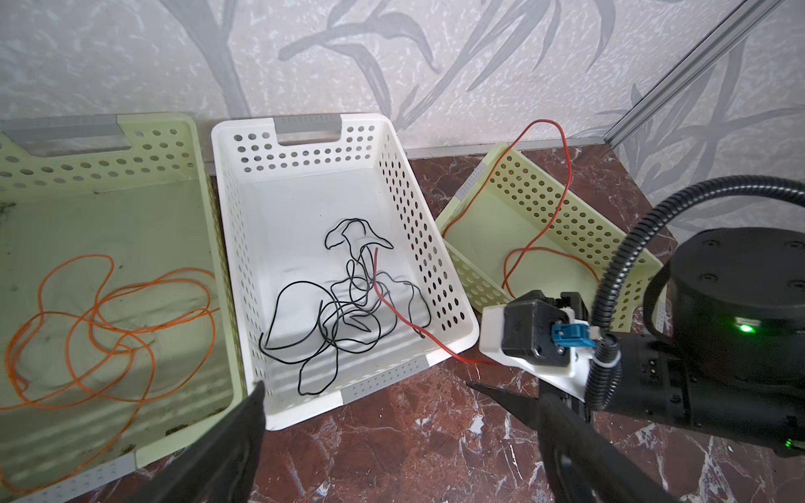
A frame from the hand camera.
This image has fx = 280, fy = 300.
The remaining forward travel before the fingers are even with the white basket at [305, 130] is 31.4 centimetres.
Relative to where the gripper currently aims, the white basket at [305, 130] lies 11.4 centimetres to the left and 5.5 centimetres up.
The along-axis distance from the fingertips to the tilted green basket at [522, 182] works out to 37.6 centimetres.
